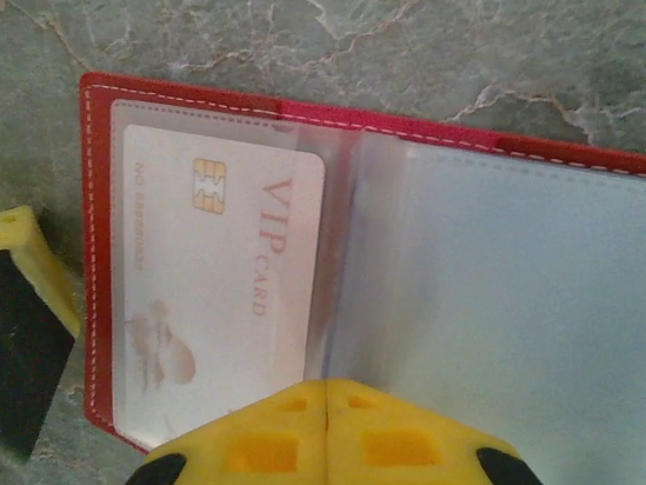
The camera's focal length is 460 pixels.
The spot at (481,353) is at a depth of 9 cm.
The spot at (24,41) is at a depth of 13 cm.
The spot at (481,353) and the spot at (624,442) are 3 cm apart.
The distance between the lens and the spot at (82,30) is 12 cm.
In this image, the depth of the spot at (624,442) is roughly 8 cm.
